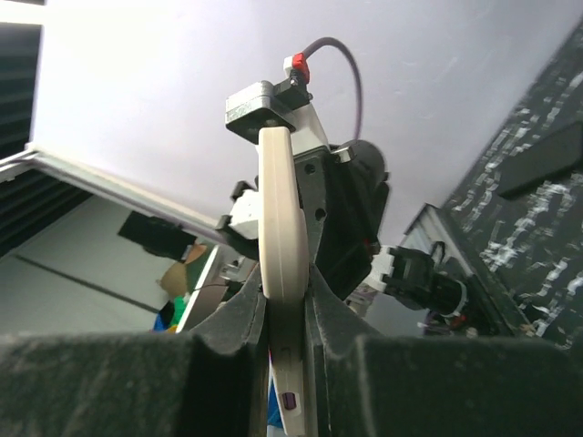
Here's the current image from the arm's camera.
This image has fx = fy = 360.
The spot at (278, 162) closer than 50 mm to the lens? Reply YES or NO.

NO.

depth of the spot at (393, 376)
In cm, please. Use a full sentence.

In camera coordinates, the spot at (393, 376) has a depth of 3.3 cm.

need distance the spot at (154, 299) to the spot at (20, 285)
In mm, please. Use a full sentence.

Measured point to point, the spot at (154, 299) and the spot at (20, 285) are 1010 mm apart.

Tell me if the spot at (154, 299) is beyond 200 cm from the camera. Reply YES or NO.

YES.

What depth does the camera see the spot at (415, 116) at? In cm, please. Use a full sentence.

The camera sees the spot at (415, 116) at a depth of 75.8 cm.

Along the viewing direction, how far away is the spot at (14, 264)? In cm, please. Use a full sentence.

In this image, the depth of the spot at (14, 264) is roughly 290.2 cm.

